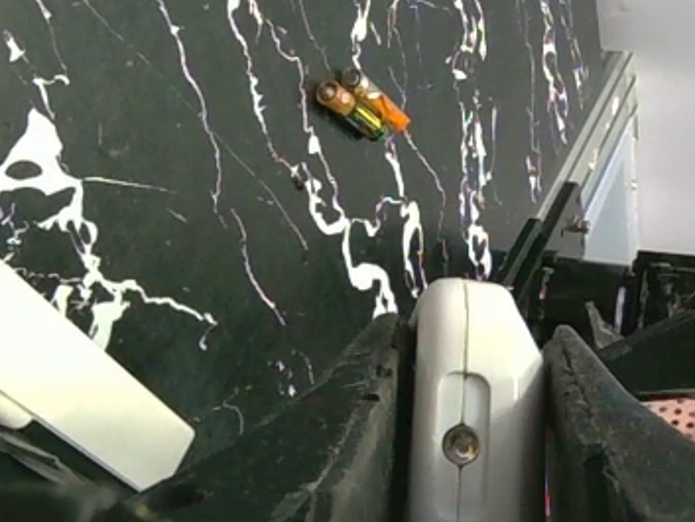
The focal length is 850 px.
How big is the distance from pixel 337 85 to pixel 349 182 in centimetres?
4.5

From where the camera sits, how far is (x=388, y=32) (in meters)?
0.367

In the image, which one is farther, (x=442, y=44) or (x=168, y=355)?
(x=442, y=44)

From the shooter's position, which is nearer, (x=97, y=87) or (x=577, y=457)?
(x=577, y=457)

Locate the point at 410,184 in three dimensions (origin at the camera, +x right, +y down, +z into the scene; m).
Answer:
(0.031, -0.036, 0.400)

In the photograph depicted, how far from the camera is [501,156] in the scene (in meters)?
0.500

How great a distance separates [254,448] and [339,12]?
0.267m

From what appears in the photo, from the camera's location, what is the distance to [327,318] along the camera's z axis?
0.350 metres

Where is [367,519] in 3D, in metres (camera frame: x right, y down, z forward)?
(0.002, 0.027, 0.090)

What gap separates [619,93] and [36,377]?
2.065 feet

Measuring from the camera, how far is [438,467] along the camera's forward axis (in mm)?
112

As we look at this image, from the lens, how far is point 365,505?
0.088 metres

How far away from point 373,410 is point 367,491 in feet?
0.040

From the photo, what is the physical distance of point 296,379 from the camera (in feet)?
1.104

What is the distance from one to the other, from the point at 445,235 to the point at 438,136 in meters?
0.054

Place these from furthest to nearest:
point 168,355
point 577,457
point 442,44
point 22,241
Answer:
point 442,44 > point 168,355 > point 22,241 > point 577,457

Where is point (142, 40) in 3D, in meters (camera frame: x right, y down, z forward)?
(-0.056, -0.062, 0.248)

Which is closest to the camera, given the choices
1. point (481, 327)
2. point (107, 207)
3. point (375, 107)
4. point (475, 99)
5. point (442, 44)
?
point (481, 327)

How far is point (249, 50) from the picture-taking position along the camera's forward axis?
0.288 meters

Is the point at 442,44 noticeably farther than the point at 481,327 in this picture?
Yes

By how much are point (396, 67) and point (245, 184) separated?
0.116m

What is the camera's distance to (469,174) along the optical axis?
459 millimetres

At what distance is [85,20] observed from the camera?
232mm
